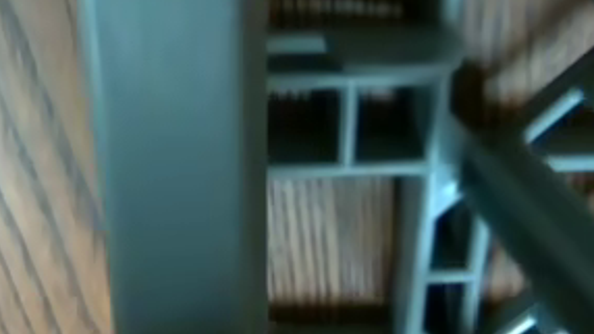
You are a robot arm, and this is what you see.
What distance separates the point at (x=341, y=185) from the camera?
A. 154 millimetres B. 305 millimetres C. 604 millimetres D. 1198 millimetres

A.

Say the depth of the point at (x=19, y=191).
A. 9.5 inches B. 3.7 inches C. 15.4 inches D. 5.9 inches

D.

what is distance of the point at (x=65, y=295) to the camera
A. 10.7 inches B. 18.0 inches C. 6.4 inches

C.

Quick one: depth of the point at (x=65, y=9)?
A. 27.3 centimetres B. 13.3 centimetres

B.

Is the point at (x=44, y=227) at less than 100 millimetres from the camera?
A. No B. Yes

A.

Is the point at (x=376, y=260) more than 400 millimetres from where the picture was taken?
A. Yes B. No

B.

